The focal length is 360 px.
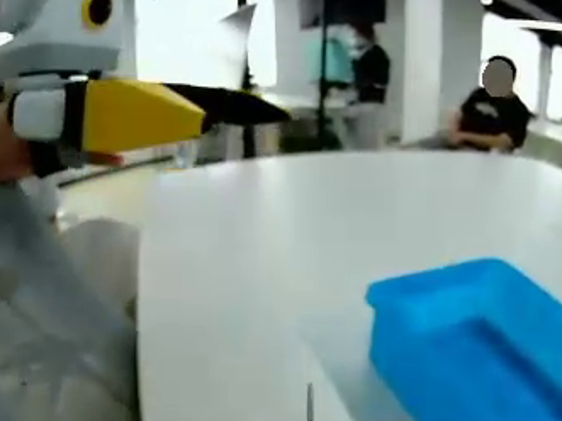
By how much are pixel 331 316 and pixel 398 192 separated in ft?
1.102

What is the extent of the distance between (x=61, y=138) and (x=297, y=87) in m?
4.268

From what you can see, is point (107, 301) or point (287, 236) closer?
point (107, 301)

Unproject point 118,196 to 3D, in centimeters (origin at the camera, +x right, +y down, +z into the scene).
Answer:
(-149.7, -19.9, 312.2)

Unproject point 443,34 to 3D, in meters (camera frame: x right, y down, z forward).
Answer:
(1.551, -1.886, 3.096)

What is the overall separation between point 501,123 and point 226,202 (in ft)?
6.398

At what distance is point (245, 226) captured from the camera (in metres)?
0.430

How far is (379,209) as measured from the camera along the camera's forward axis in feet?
1.555

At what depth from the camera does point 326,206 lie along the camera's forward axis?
484 mm

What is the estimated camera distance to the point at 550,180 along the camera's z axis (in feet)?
2.414

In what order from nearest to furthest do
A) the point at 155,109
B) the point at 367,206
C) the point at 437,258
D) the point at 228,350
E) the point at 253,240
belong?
1. the point at 155,109
2. the point at 228,350
3. the point at 437,258
4. the point at 253,240
5. the point at 367,206

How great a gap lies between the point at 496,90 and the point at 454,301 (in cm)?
205.4

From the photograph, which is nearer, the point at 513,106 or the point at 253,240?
the point at 253,240

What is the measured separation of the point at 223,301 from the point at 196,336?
4.7 centimetres

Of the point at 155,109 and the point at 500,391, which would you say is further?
the point at 500,391

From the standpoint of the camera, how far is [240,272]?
0.330 metres

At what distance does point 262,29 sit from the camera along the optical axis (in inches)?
150.58

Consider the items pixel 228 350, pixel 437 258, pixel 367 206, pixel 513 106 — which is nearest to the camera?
pixel 228 350

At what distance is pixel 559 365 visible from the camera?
0.169m

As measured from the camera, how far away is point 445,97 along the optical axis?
11.023 ft

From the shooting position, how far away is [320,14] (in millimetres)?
1717

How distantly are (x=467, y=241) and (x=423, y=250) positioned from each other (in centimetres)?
7.0

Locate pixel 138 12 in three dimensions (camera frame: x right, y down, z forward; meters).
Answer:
(-1.590, -2.347, 3.444)
